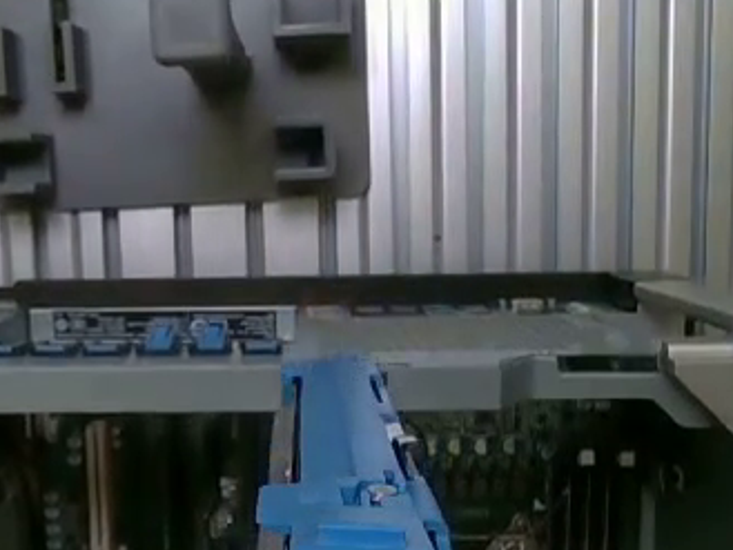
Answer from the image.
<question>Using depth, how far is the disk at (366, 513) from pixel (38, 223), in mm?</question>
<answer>about 380 millimetres</answer>
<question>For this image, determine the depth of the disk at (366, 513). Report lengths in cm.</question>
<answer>about 13.0 centimetres</answer>
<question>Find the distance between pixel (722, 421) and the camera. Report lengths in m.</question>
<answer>about 0.330 metres</answer>
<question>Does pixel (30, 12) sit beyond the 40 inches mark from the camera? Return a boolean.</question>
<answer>false</answer>
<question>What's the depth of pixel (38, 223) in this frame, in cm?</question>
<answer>about 46.1 centimetres</answer>
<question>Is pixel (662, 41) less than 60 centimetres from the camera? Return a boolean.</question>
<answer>true</answer>
